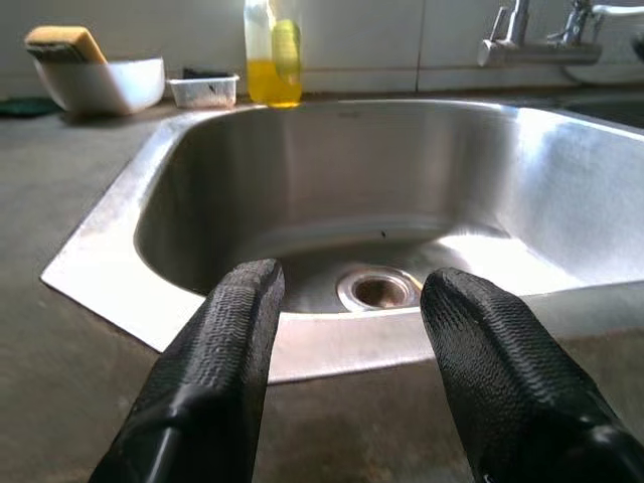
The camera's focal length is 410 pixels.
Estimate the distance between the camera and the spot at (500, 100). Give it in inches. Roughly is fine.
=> 22 inches.
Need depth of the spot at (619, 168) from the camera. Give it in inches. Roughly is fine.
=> 16 inches.
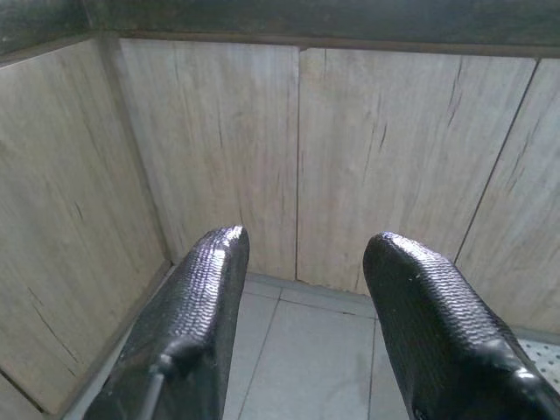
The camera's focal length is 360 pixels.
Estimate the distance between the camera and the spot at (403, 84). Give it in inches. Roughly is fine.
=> 25 inches.
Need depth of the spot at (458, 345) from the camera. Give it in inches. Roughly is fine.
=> 2 inches.
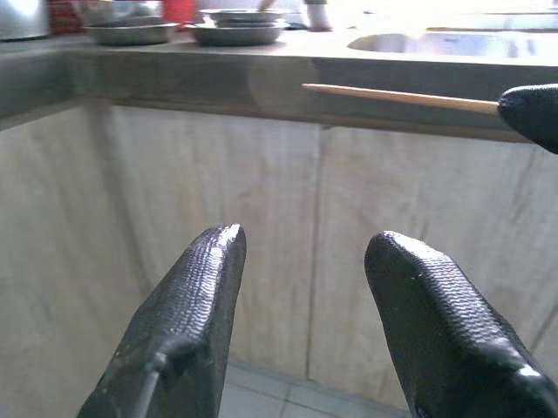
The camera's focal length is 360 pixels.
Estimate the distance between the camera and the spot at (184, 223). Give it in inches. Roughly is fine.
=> 29 inches.
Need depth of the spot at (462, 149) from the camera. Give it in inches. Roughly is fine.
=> 19 inches.
